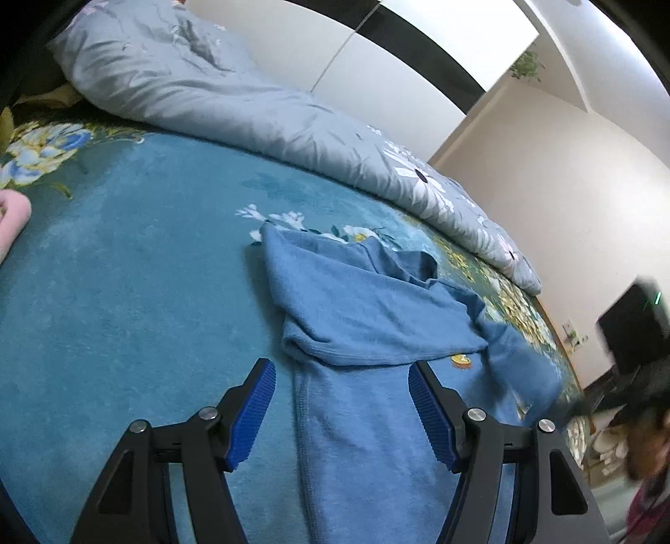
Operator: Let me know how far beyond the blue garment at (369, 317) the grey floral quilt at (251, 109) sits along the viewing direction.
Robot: 9.3 centimeters
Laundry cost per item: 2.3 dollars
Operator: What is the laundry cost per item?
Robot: The laundry cost is 2.3 dollars per item.
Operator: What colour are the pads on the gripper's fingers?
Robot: Blue
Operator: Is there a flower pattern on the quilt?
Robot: Yes, it has flowers.
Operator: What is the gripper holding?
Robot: The gripper isn't holding anything; its jaws are open.
